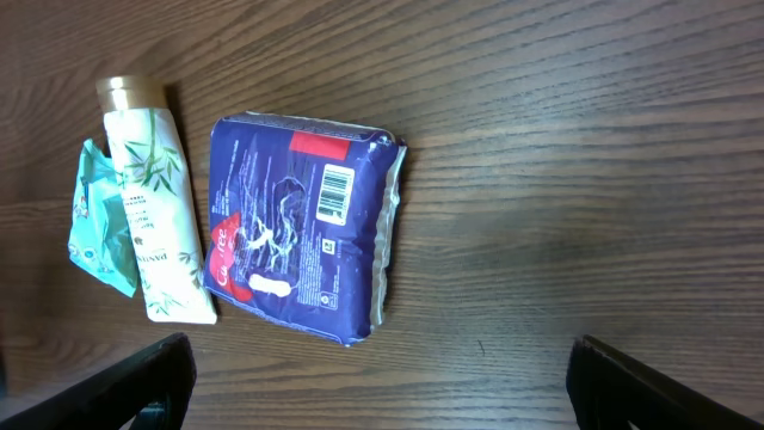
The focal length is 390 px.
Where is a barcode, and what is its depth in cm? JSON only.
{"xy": [338, 174], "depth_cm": 22.2}
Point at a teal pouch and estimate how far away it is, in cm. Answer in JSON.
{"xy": [102, 252], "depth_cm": 34.8}
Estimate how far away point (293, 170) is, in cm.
23.1
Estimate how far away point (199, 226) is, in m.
0.345
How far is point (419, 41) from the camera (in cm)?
25.3
